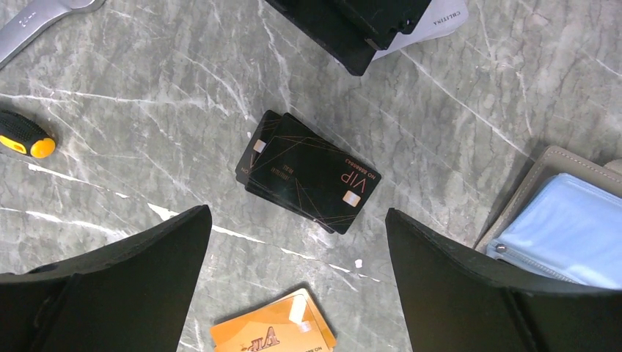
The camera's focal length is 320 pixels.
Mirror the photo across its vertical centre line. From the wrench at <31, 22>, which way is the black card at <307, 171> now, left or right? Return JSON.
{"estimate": "left"}
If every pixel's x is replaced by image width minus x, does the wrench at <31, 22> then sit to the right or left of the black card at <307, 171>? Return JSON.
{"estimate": "right"}
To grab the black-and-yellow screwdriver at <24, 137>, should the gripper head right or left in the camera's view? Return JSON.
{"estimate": "left"}
